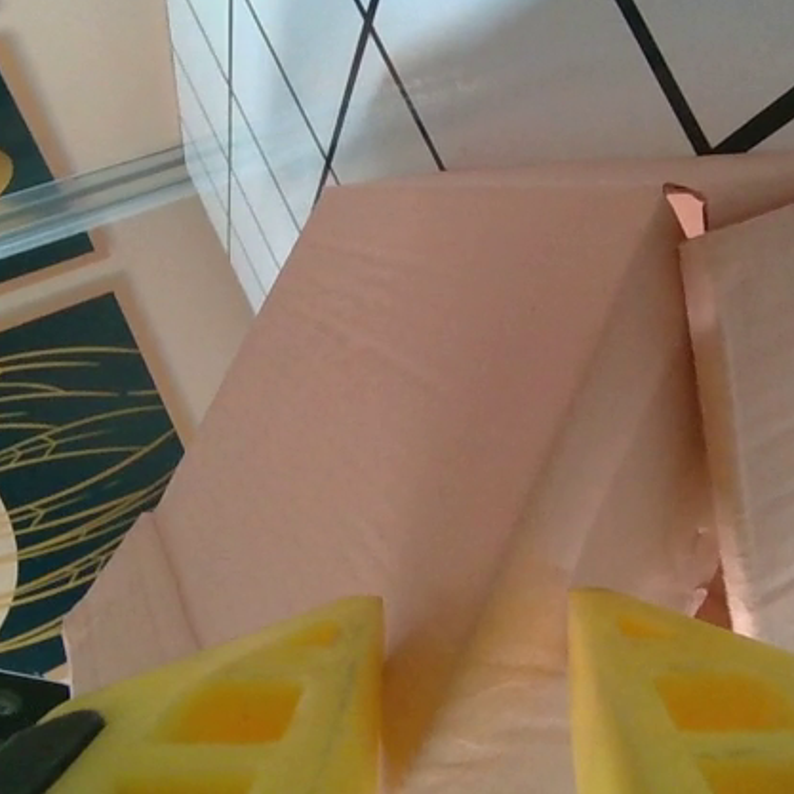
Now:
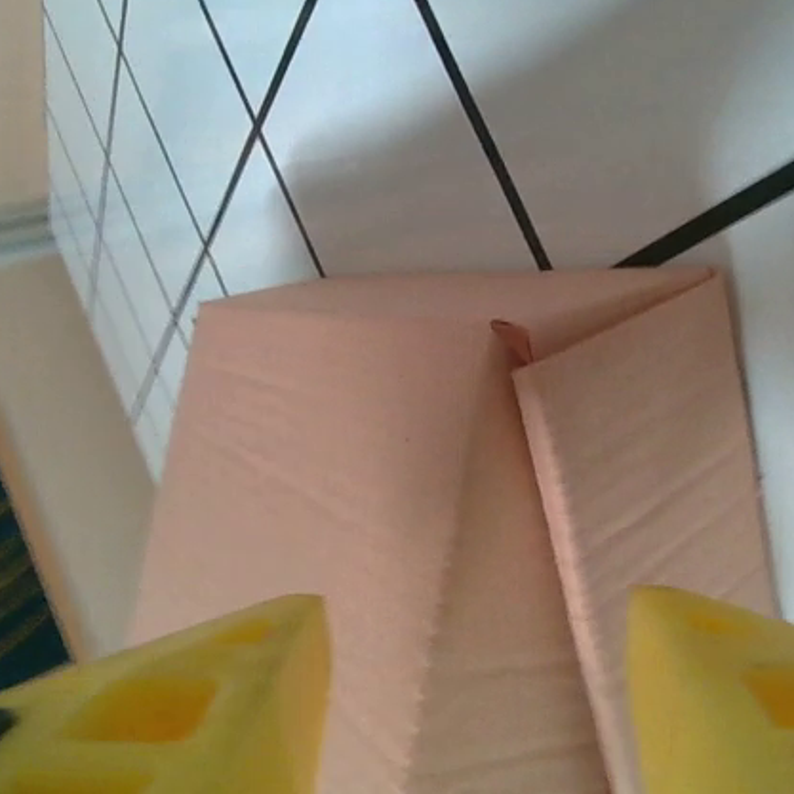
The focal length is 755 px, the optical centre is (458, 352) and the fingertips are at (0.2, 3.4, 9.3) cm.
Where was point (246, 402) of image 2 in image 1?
[348, 276]
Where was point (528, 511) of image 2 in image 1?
[677, 396]
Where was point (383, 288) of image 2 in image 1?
[509, 169]
